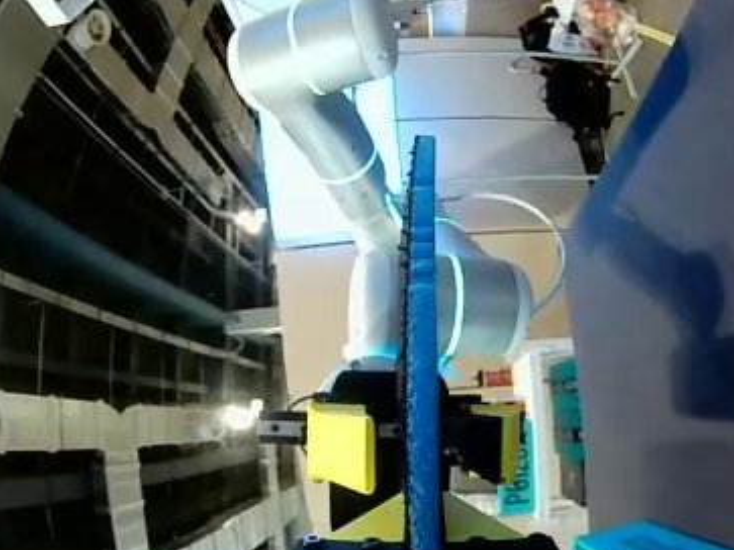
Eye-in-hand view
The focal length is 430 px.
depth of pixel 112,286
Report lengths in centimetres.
Its depth is about 462.9 centimetres.

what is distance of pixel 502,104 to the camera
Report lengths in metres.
I'd say 2.463 metres.

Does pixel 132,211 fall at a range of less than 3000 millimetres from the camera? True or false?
false

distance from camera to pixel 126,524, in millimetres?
The depth is 3678 millimetres.

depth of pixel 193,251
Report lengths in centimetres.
The camera is 615.1 centimetres from pixel 193,251.

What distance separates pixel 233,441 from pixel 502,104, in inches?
I get 245.2 inches.

